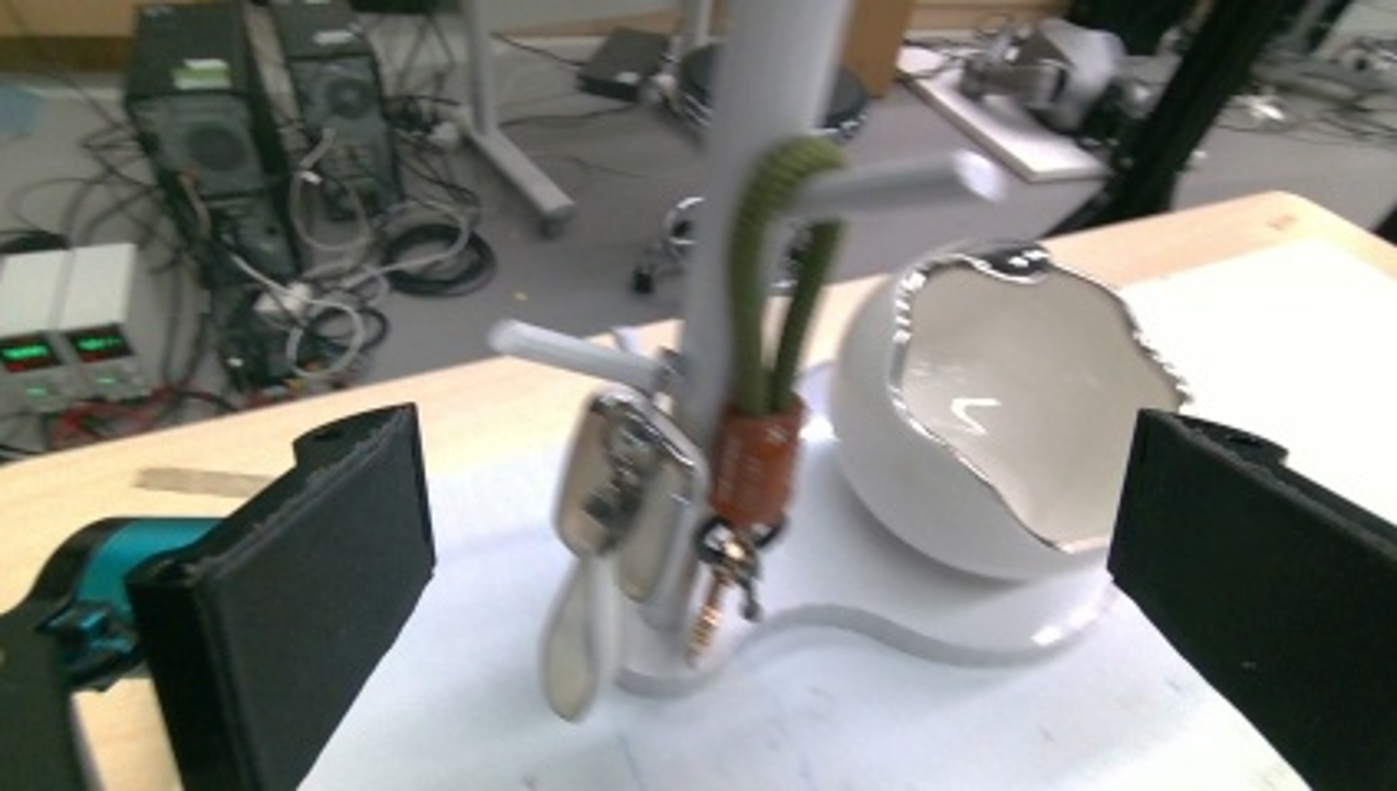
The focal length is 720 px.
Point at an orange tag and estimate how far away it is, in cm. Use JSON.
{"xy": [759, 439], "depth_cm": 16.6}
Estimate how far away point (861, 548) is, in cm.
29.3
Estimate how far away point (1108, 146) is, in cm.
197.7
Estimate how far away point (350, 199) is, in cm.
141.1
